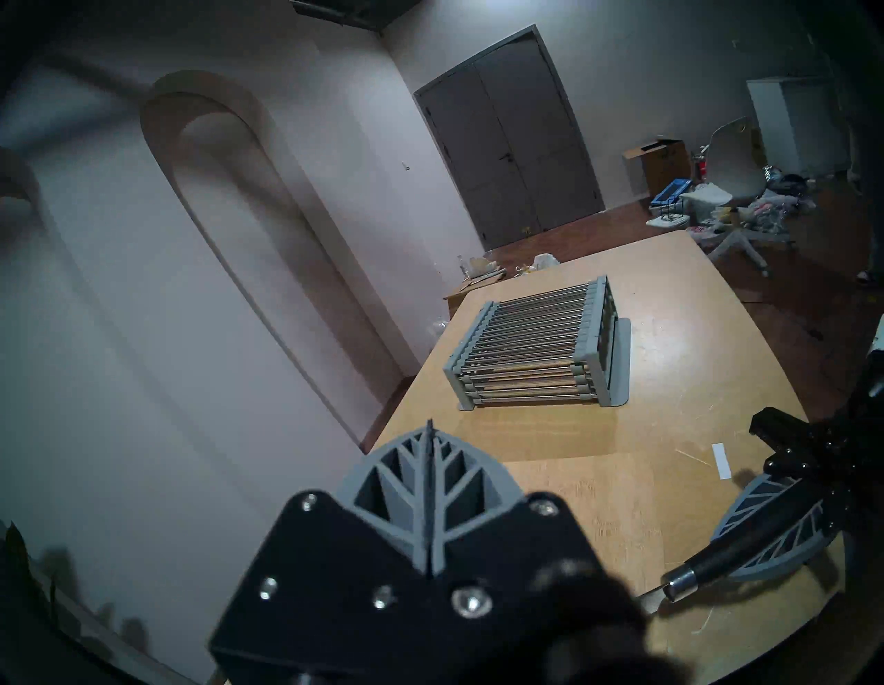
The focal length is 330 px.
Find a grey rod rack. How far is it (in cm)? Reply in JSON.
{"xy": [535, 355], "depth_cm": 45.0}
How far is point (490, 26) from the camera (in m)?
3.08
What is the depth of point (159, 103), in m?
1.32
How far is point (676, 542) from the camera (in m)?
0.25
